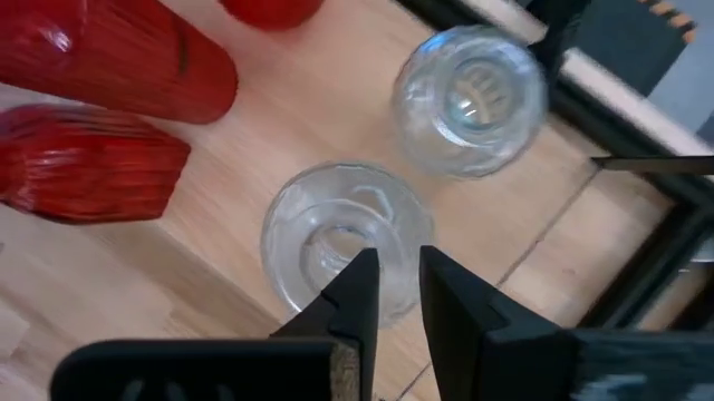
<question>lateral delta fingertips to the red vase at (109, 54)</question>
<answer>9.6 centimetres left</answer>
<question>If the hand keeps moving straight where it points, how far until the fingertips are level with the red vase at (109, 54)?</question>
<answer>3.4 centimetres</answer>
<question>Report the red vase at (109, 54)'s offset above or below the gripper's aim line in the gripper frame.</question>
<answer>6.0 centimetres up</answer>
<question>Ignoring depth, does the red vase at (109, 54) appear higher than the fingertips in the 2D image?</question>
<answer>yes</answer>
